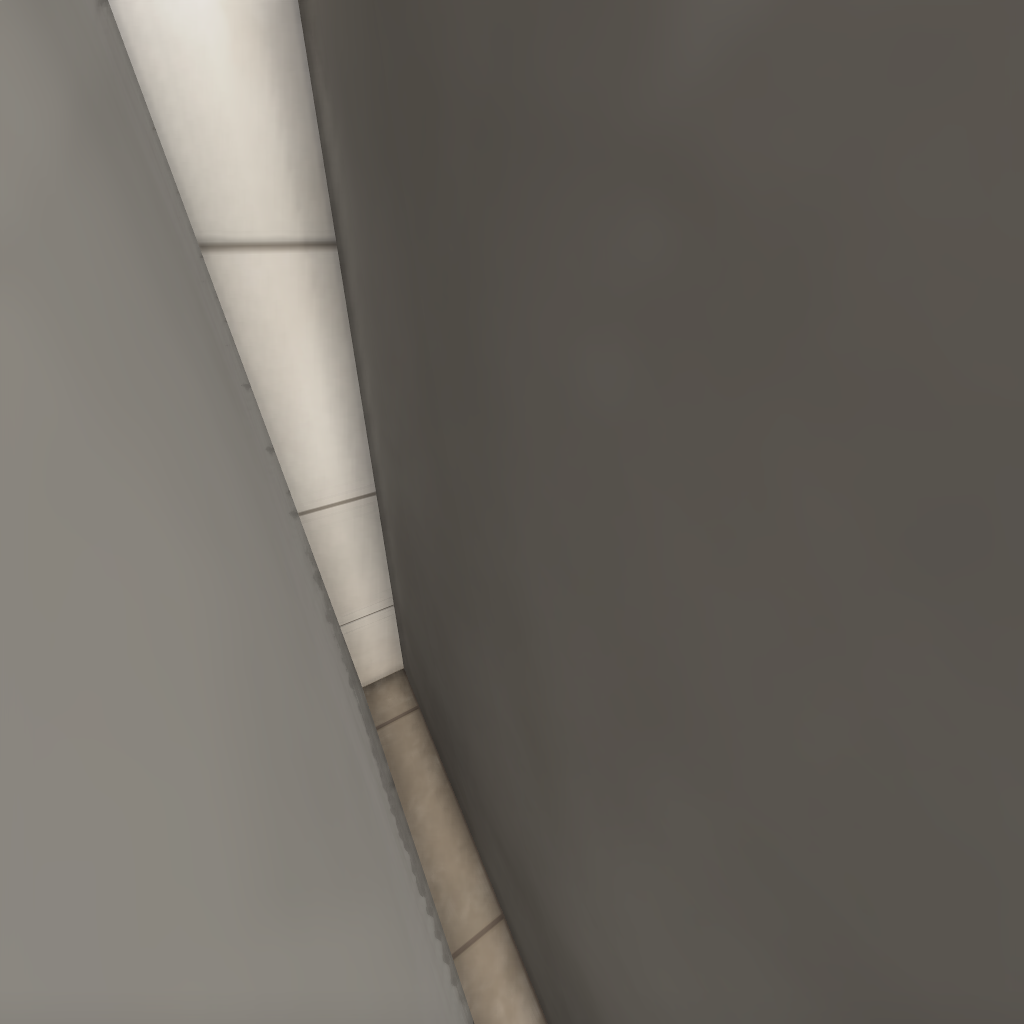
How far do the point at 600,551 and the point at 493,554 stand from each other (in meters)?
0.106

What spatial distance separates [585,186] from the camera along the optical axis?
109mm

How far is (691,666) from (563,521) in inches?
2.71

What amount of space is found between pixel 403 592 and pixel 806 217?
0.620m

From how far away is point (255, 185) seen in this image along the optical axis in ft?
0.994

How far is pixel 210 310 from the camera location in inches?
7.77

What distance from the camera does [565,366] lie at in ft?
0.451

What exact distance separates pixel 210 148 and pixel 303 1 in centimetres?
10.5

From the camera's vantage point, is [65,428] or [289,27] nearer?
[65,428]

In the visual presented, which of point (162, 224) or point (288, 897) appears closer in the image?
point (288, 897)

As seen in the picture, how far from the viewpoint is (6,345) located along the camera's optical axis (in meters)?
0.023

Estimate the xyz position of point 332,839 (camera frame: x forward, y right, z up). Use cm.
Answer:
(6.5, -2.9, -5.2)

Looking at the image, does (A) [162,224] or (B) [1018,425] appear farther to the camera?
(A) [162,224]

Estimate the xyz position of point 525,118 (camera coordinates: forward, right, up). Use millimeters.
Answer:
(120, 4, 115)

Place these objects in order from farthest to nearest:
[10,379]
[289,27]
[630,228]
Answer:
1. [289,27]
2. [630,228]
3. [10,379]

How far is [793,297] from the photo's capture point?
76 mm

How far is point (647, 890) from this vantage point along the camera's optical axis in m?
0.201

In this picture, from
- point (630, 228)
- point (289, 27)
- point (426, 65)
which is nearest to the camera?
point (630, 228)

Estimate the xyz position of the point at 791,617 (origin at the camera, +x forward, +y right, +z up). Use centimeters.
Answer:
(9.4, 6.4, -2.4)

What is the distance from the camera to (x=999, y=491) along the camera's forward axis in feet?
0.198

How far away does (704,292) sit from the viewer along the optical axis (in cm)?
9.0

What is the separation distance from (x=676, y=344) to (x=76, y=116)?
11.1 cm

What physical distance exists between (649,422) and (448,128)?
0.466 feet
